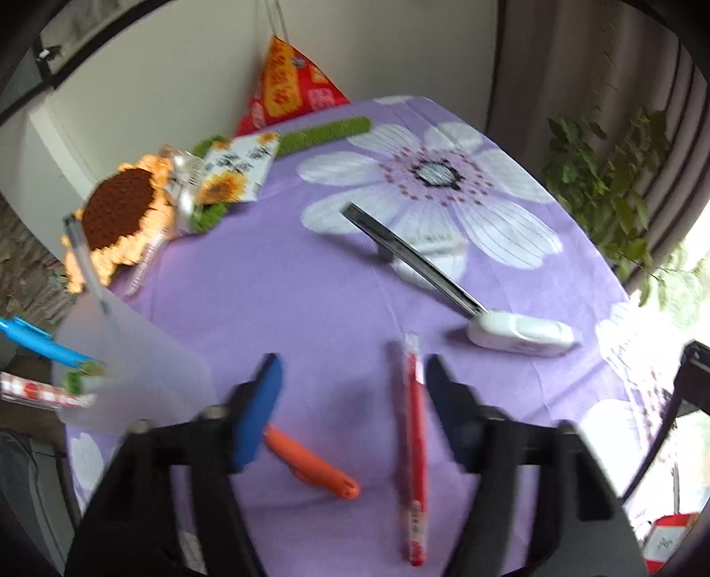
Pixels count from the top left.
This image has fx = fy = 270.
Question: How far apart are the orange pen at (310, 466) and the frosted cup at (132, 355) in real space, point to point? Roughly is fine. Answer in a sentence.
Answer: The distance of the orange pen at (310, 466) from the frosted cup at (132, 355) is about 11 cm.

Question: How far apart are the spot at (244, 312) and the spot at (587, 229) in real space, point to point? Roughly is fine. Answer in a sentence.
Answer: The distance of the spot at (244, 312) from the spot at (587, 229) is about 58 cm.

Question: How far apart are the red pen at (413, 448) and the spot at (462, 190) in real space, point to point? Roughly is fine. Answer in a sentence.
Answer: The distance of the red pen at (413, 448) from the spot at (462, 190) is about 21 cm.

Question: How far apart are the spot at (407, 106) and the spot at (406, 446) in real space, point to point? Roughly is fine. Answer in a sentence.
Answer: The distance of the spot at (407, 106) from the spot at (406, 446) is about 41 cm.

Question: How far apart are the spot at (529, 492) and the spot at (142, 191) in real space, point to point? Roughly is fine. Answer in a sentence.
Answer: The distance of the spot at (529, 492) from the spot at (142, 191) is about 42 cm.

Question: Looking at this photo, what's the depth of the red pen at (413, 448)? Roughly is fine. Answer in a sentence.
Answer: From where the picture was taken, the red pen at (413, 448) is about 13 cm away.

